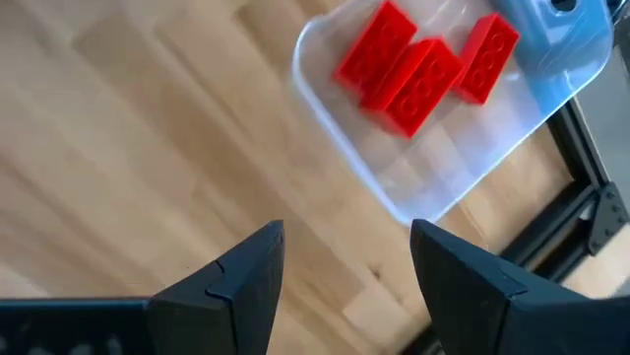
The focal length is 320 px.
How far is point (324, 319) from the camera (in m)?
0.294
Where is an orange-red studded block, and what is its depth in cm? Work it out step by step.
Location: (425, 73)
Opposite edges: (396, 67), (437, 103)
Apparent size = sqrt((437 - 396)^2 + (103 - 67)^2) = 55 px
Real size ≈ 3.9 cm
Depth = focal length * real size / apparent size = 320 * 3.9 / 55 = 22.7 cm
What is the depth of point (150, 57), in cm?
20.8
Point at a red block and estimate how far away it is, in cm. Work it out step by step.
Location: (493, 38)
Opposite edges: (463, 47), (503, 69)
Apparent size = sqrt((503 - 463)^2 + (69 - 47)^2) = 46 px
Real size ≈ 3.7 cm
Depth = focal length * real size / apparent size = 320 * 3.7 / 46 = 25.7 cm
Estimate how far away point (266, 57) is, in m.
0.230
